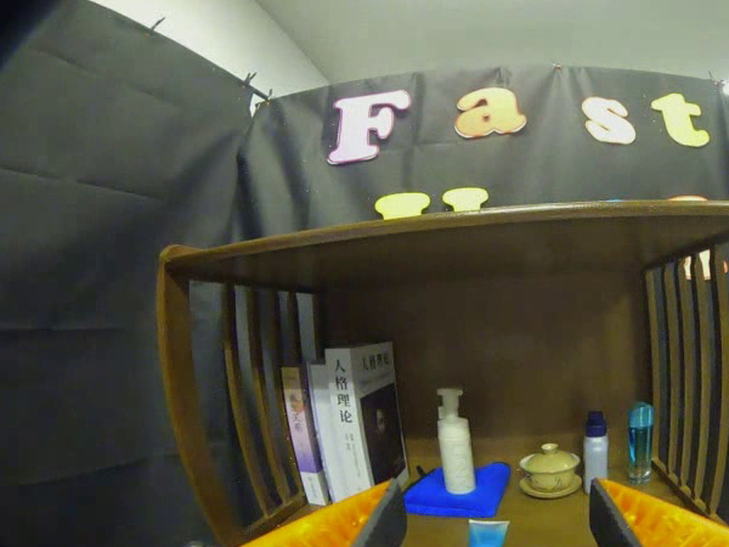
What's the distance to the white pump bottle at pixel [456, 449] from the camera position in centimetres? Estimated at 46.3 cm.
Estimate how far from the lens the small blue cup at pixel [486, 546] is. I need it in centimetres. It's 29.5 cm away.
Find the distance between the lidded tea bowl at pixel [549, 467] and the camera. I need it in centimetres. I'd say 40.1 cm.
how far is the white pump bottle at pixel [456, 449] from the lidded tea bowl at pixel [549, 467] in real life
I need it in centimetres. approx 12.6 cm
Need the farther of the top shelf at pixel [472, 227] and the spot at pixel [619, 460] from the camera. It's the spot at pixel [619, 460].
Find the depth of the spot at pixel [425, 501]. I need it in centimetres. 43.7 cm.
